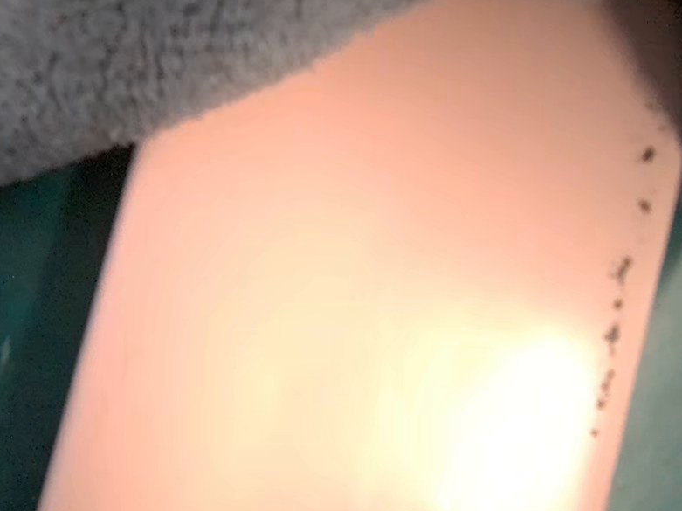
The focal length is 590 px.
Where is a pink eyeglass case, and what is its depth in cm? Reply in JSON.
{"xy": [325, 386], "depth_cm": 7.5}
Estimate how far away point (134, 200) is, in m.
0.075
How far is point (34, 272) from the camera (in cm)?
9.9
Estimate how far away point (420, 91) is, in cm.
7.7
